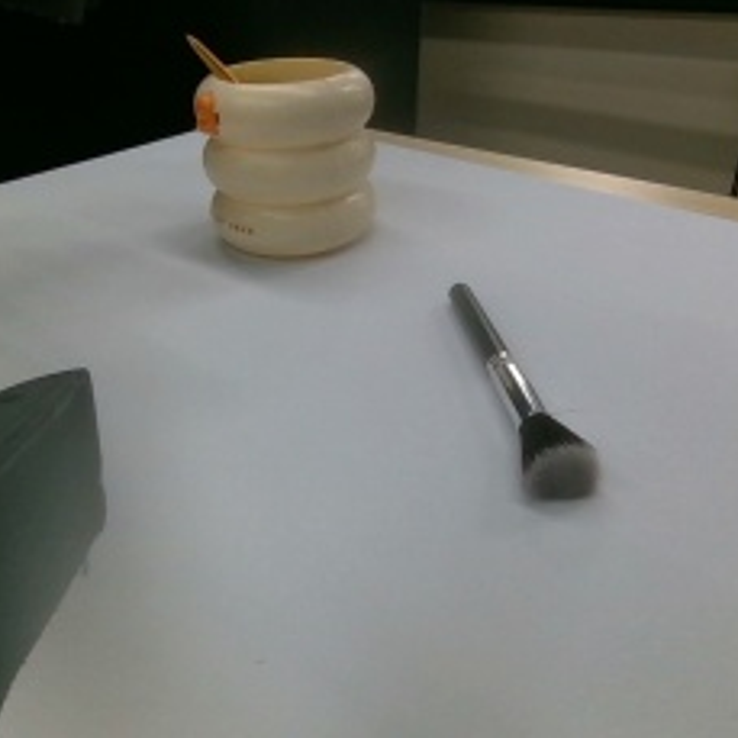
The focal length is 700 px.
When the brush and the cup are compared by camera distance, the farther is the cup.
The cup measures 96 mm across.
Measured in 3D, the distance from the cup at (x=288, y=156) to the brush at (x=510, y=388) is 188 mm.
